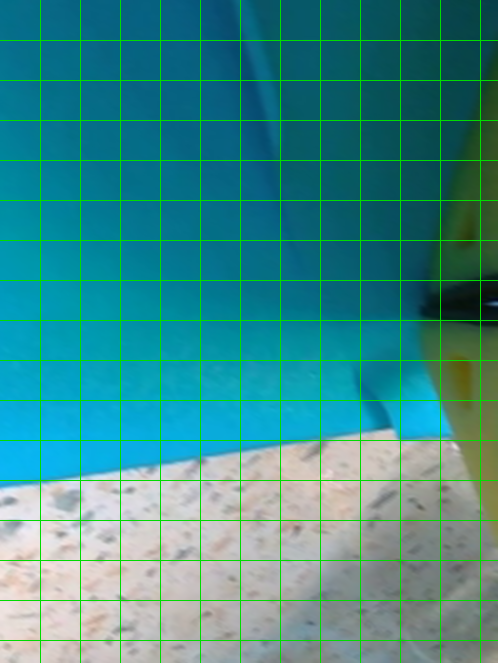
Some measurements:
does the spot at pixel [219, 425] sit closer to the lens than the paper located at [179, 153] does Nope
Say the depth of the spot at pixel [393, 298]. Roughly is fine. 89 mm, roughly.
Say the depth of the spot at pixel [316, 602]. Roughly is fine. The spot at pixel [316, 602] sits about 144 mm away.
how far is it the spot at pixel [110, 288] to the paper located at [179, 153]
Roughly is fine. Just about 14 mm.
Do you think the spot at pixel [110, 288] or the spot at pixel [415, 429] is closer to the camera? The spot at pixel [110, 288] is in front.
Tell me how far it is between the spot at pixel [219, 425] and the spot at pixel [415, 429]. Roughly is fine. I get 35 mm.
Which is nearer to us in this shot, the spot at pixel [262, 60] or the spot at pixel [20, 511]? The spot at pixel [262, 60] sits closer.
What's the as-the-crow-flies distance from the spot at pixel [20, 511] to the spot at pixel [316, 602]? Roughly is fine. It comes to 77 mm.
